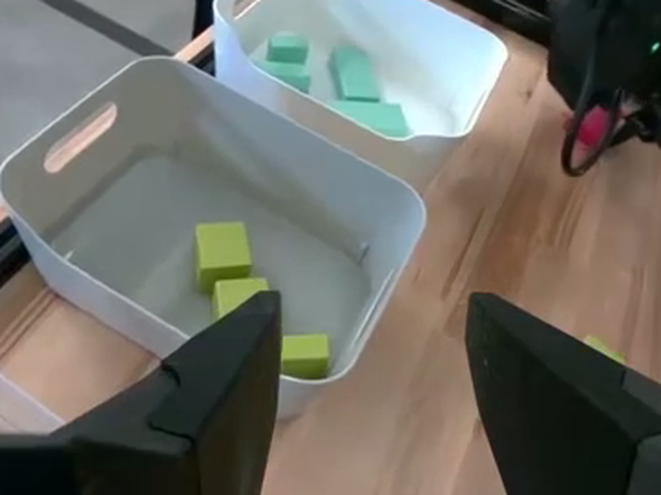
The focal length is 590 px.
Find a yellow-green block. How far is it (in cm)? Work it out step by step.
Location: (223, 242)
Edges: (197, 259), (249, 255)
Size in pixels = √((249 − 197)² + (259 − 255)²) = 52 px
Real size ≈ 3.0 cm
Distance = focal length × real size / size in pixels = 590 × 3.0 / 52 = 34.0 cm
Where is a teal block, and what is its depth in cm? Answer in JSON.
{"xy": [349, 64], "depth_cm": 49.9}
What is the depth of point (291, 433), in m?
0.325
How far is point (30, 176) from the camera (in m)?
0.308
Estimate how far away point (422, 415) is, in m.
0.350
